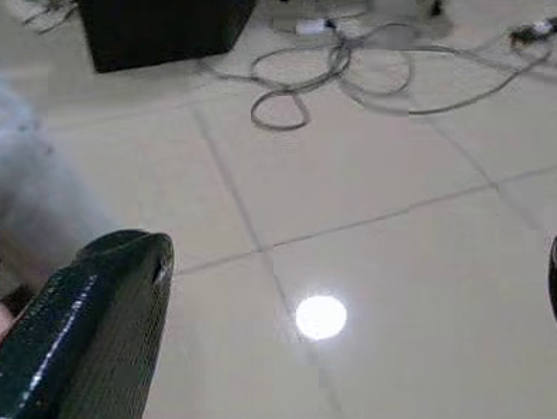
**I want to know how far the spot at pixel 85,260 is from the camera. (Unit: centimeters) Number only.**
8.4

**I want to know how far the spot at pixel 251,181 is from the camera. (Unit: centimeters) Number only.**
123.5

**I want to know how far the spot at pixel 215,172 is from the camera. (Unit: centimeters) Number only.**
125.8

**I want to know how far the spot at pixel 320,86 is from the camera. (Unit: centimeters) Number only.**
151.1

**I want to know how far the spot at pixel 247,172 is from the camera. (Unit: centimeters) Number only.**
125.5

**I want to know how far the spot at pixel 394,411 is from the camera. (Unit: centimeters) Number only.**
85.2

